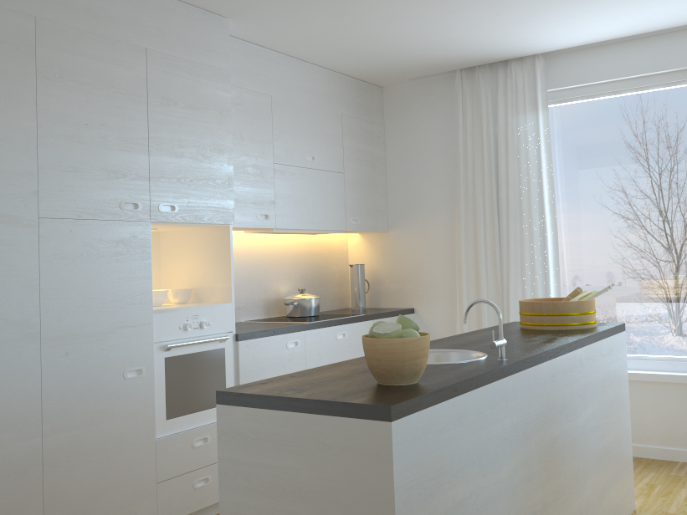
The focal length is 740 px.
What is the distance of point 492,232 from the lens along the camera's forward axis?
208 inches

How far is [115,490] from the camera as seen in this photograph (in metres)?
3.36

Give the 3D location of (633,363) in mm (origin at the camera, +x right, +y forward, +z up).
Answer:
(1895, 4889, -691)

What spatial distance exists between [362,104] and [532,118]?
50.2 inches

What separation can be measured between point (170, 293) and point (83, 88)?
1.28 m

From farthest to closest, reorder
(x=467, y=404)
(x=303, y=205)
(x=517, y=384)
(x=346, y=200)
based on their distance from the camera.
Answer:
1. (x=346, y=200)
2. (x=303, y=205)
3. (x=517, y=384)
4. (x=467, y=404)

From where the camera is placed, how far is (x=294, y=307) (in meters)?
5.14

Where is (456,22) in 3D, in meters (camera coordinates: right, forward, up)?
(0.66, 4.29, 1.38)

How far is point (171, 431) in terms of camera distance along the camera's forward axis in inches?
145

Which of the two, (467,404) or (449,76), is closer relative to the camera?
(467,404)

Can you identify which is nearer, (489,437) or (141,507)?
(489,437)

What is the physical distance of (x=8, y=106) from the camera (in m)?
2.97

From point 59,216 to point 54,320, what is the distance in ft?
1.46

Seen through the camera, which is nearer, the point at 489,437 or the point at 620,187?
the point at 489,437

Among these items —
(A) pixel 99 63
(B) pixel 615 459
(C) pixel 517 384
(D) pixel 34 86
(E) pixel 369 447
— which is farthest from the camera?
(B) pixel 615 459

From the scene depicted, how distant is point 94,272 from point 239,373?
1093 millimetres

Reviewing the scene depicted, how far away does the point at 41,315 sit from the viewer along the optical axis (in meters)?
3.07

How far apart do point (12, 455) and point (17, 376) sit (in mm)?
306

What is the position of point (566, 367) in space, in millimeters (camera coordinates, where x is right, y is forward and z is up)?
(904, 3032, -446)

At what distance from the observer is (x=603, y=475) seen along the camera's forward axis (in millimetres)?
3407

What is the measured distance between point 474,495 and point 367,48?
3263 mm

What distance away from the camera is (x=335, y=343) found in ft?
15.9

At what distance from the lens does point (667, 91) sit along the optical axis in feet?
15.6
